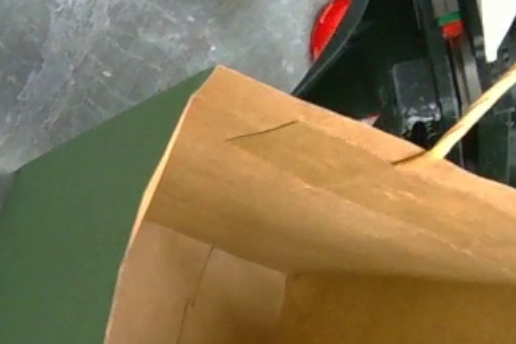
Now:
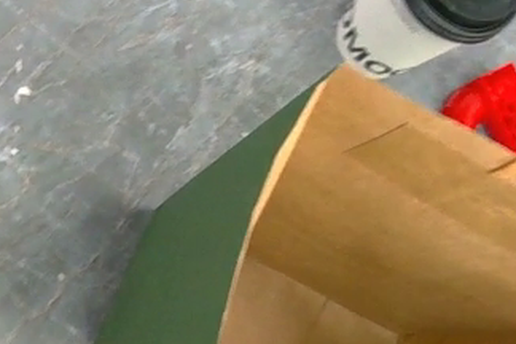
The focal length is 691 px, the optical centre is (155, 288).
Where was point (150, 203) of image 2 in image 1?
[7, 165]
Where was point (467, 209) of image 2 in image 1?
[362, 190]
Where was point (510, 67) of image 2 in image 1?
out of view
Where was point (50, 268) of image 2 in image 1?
out of view
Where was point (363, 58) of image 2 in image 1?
out of view
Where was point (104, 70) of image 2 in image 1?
out of view
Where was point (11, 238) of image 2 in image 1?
out of view
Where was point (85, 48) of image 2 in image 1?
out of view
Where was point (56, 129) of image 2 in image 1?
out of view
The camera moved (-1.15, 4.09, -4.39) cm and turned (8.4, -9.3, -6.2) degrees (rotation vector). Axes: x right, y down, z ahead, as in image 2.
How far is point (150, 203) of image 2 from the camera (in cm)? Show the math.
Match in image 1: (7, 165)
Lens distortion: small
Without the rotation = (7, 165) rotated by (-8.4, 9.3, 6.2) degrees = (131, 260)
Shift in y = 260 - 203 = 57 px
Pixels from centre = 260 - 288 = -28 px
Depth = (focal length · move down - pixels from centre · move ahead) / shift = (691 · 4.09 - (-28) · (-4.39)) / 57 = (2826.19 - 122.92) / 57 = 2703.27 / 57 = 47.4 cm
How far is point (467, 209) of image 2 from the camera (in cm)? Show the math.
Match in image 1: (362, 190)
Lens distortion: small
Without the rotation = (362, 190) rotated by (-8.4, 9.3, 6.2) degrees = (494, 319)
Shift in y = 319 - 209 = 110 px
Pixels from centre = 319 - 288 = 31 px
Depth = (focal length · move down - pixels from centre · move ahead) / shift = (691 · 4.09 - 31 · (-4.39)) / 110 = (2826.19 - (-136.09)) / 110 = 2962.28 / 110 = 26.9 cm
